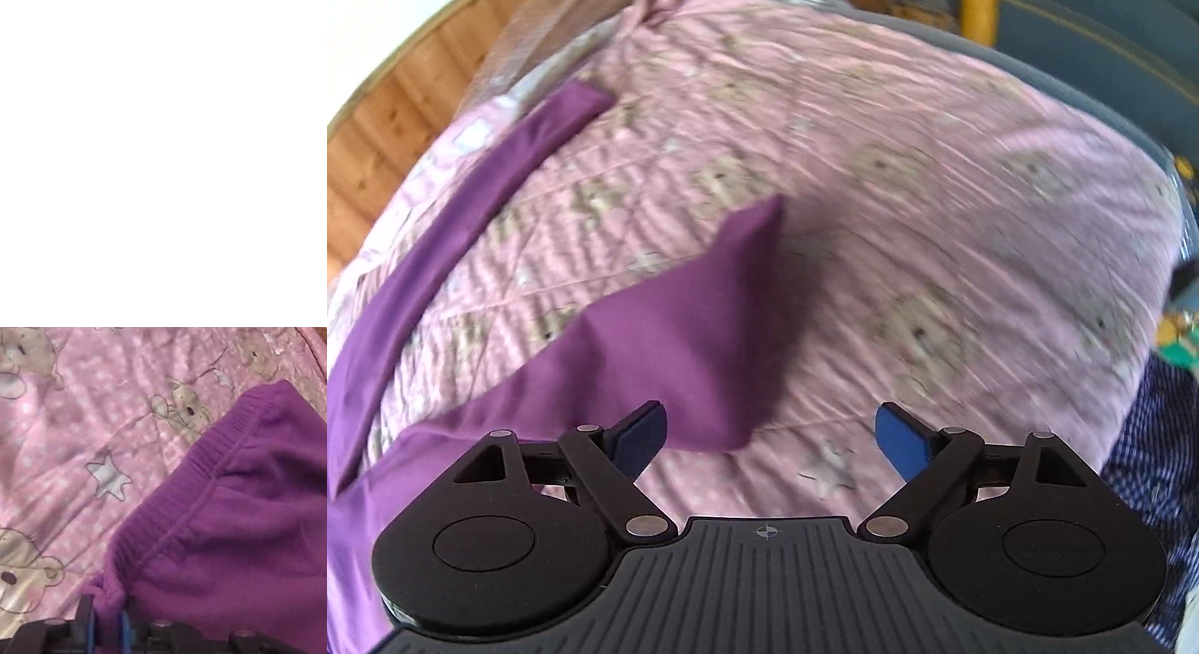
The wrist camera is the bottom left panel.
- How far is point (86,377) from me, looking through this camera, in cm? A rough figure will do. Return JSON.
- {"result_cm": 22}
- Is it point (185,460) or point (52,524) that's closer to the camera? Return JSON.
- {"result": "point (52,524)"}
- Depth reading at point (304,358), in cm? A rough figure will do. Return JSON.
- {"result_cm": 51}
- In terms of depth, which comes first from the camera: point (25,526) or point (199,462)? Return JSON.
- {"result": "point (25,526)"}
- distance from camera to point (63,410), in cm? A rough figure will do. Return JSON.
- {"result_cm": 20}
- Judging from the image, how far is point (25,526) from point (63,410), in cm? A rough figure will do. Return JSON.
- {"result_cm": 7}
